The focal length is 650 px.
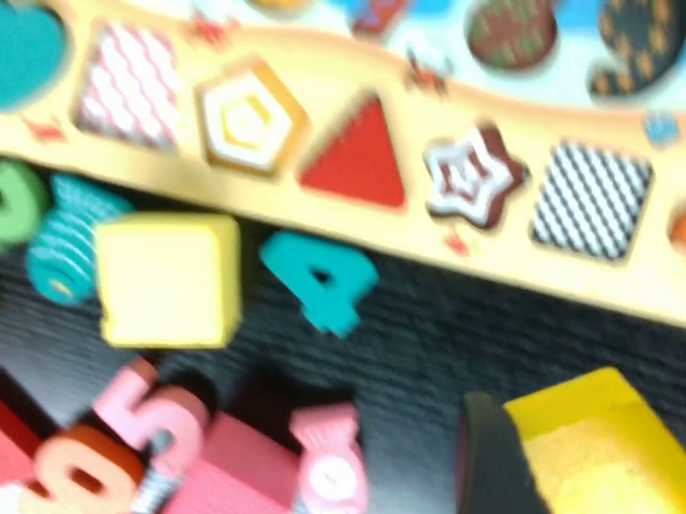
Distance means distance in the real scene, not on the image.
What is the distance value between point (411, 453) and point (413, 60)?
0.134 metres

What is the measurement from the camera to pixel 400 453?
0.231m

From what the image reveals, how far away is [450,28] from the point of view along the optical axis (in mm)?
195

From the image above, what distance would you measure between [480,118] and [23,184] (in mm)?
147

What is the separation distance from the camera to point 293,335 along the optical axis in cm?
22.3

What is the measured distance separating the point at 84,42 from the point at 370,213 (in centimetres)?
10.2

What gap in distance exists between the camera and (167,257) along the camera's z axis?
0.192 metres

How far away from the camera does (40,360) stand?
231 millimetres

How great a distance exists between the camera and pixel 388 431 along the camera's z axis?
22.9 cm

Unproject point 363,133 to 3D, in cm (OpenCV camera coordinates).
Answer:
(0.9, -4.0, 19.9)

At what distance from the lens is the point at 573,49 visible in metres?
0.196

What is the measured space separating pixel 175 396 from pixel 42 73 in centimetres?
11.3

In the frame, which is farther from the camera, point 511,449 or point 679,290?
point 679,290

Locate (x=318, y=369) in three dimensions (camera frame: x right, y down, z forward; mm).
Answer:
(-5, 37, 225)

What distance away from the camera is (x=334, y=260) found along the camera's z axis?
0.212m

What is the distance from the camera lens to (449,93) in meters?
0.199

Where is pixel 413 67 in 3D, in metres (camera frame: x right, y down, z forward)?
(0.024, -0.060, 0.198)

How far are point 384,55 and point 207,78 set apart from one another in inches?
2.16

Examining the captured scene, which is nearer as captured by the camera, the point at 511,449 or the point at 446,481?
the point at 511,449

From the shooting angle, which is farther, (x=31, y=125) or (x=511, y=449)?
(x=31, y=125)

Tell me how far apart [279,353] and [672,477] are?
5.32 inches
